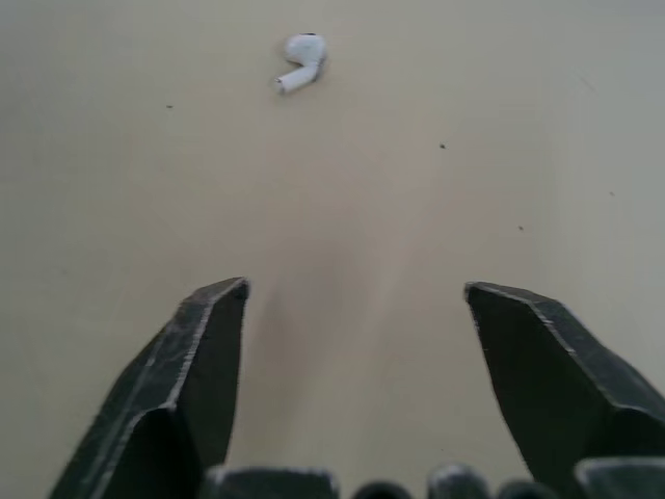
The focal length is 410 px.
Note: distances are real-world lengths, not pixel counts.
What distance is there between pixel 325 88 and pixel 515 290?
112mm

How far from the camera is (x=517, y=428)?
79 millimetres

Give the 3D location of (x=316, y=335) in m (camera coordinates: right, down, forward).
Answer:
(-0.005, 0.025, 0.120)

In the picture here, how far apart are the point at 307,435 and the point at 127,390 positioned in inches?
2.20

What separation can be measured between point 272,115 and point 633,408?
13.6cm

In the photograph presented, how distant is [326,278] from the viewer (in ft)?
0.424

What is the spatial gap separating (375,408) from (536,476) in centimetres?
4.6

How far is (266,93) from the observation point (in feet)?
0.512

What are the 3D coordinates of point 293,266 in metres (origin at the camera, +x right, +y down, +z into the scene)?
(-0.013, 0.005, 0.129)

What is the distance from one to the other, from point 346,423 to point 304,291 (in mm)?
40

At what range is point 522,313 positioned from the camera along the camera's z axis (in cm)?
7.8

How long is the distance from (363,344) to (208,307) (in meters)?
0.058

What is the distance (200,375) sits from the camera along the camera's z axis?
66mm

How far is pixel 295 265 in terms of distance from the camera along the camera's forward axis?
12.9cm

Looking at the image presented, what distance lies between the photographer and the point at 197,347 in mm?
66

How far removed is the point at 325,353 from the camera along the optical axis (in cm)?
11.8

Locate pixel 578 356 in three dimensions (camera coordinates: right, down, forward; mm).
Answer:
(39, 17, 64)

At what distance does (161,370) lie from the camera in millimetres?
62
